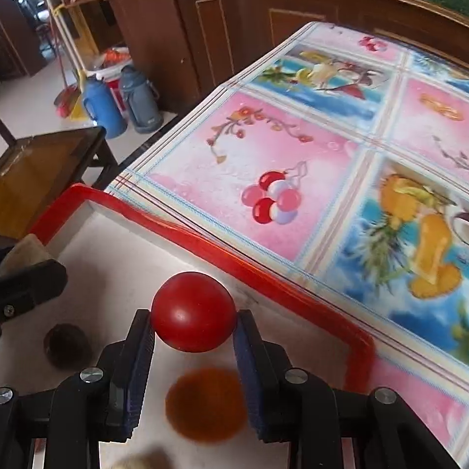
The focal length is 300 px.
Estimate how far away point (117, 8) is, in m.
1.068
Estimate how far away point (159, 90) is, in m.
1.427
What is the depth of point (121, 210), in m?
0.173
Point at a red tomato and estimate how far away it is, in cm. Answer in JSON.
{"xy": [193, 314], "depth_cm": 10.5}
